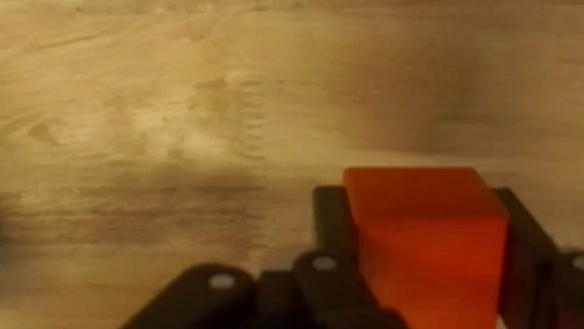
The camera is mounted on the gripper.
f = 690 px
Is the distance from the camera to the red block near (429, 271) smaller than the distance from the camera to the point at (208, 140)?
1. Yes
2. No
1.
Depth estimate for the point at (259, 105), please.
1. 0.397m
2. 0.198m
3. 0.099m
2.
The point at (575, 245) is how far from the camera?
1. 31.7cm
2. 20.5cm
2.
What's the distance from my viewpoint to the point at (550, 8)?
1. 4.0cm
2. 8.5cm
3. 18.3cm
3.
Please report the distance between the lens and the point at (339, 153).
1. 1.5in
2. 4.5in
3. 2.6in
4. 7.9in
4.
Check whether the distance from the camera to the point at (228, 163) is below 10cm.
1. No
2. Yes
1.
